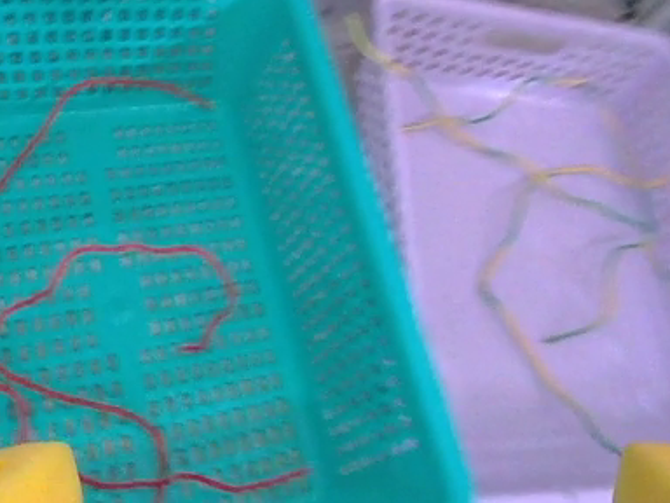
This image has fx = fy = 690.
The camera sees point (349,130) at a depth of 14.8 inches.
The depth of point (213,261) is 17.0 inches.
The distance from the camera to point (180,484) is 14.8 inches.
